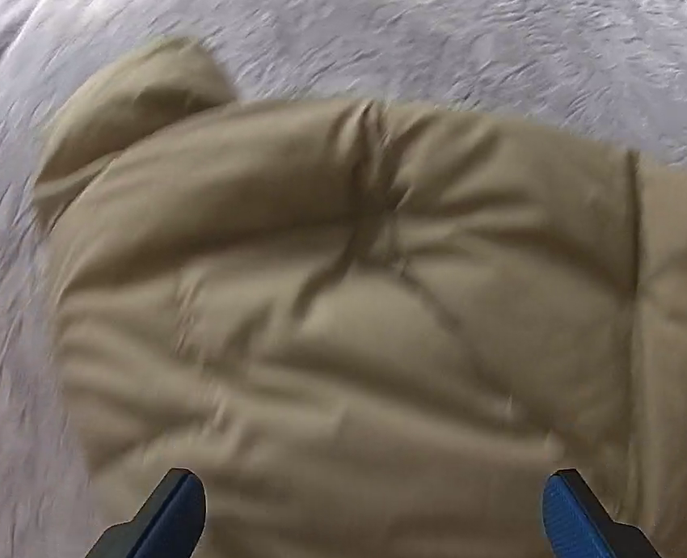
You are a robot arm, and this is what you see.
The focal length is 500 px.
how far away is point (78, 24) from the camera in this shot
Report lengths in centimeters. Point (78, 24) lies at roughly 36.4 centimeters from the camera.
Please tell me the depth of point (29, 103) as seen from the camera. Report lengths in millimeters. The z-distance from the camera to point (29, 103) is 335 millimeters.
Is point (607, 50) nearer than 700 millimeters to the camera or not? yep
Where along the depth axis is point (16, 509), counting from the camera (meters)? From where the picture was taken, point (16, 509) is about 0.202 meters away.
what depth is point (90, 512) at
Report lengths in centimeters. Looking through the camera, point (90, 512) is about 20.1 centimeters away.
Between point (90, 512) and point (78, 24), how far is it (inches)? The real-world distance between point (78, 24) and point (90, 512) is approximately 15.7 inches.
